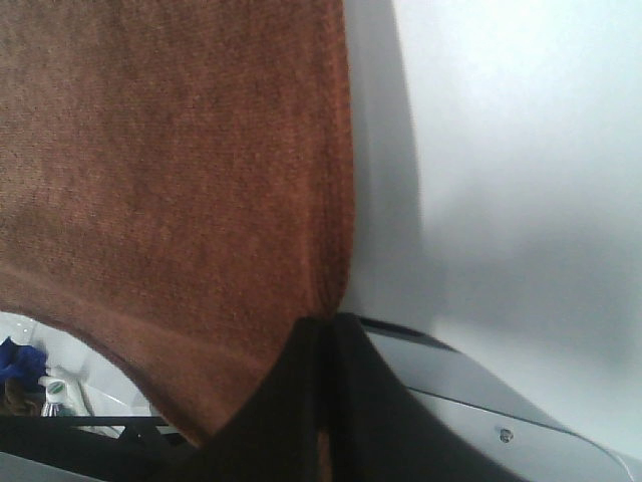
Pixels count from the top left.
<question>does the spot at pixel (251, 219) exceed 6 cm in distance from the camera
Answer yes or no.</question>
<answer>Yes.</answer>
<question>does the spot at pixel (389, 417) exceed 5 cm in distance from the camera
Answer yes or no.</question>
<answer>Yes.</answer>
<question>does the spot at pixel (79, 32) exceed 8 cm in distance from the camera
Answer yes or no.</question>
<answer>Yes.</answer>
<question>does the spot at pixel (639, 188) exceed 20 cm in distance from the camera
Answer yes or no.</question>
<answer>No.</answer>
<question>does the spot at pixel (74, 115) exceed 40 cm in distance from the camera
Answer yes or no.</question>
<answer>No.</answer>
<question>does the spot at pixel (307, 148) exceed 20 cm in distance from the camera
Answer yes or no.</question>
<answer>No.</answer>
